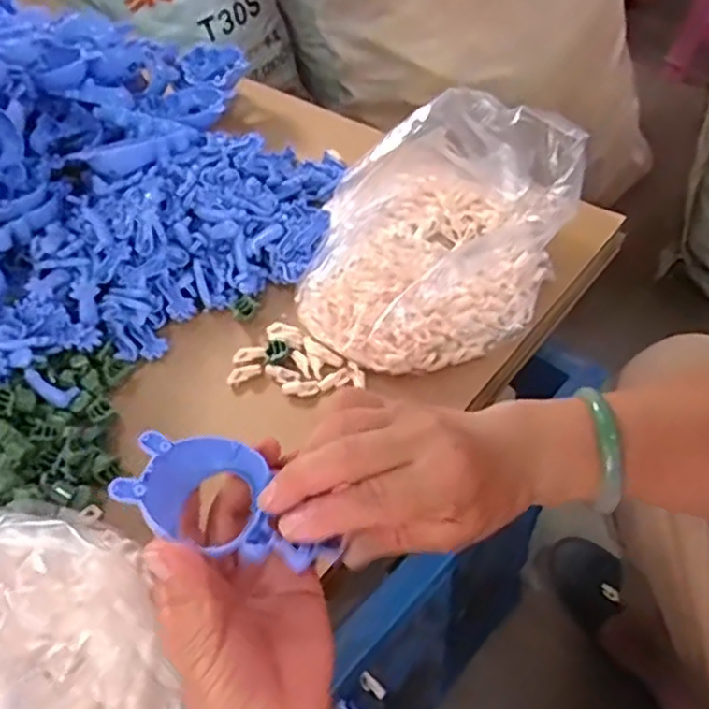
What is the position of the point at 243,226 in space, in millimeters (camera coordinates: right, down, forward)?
(-89, -103, 551)

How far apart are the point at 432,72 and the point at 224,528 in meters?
0.766

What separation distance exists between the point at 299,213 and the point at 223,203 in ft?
0.203

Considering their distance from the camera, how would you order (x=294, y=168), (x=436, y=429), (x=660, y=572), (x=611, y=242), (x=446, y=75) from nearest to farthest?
(x=436, y=429) → (x=660, y=572) → (x=611, y=242) → (x=294, y=168) → (x=446, y=75)

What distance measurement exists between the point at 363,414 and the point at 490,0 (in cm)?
73.6

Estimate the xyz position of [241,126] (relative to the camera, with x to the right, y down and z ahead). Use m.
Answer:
(-0.114, -0.232, 0.696)

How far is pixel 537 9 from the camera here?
0.894m

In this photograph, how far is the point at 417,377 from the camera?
47.5 cm

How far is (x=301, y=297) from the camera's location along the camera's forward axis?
518 mm

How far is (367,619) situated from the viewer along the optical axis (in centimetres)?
40.6

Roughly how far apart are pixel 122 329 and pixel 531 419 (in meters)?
0.318

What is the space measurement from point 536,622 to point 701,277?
0.574m

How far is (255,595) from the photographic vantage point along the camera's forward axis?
13.05 inches

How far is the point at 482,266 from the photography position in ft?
1.691

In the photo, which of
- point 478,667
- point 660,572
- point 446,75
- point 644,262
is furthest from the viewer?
point 644,262

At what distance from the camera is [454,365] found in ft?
1.582

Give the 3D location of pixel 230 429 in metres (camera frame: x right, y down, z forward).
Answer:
(-0.085, 0.052, 0.477)

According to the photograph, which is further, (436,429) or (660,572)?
(660,572)

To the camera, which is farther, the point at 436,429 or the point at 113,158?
the point at 113,158

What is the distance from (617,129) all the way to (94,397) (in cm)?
100.6

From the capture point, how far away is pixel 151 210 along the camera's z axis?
54.0 cm

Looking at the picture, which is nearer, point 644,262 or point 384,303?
point 384,303

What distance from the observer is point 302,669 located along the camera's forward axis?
310 mm
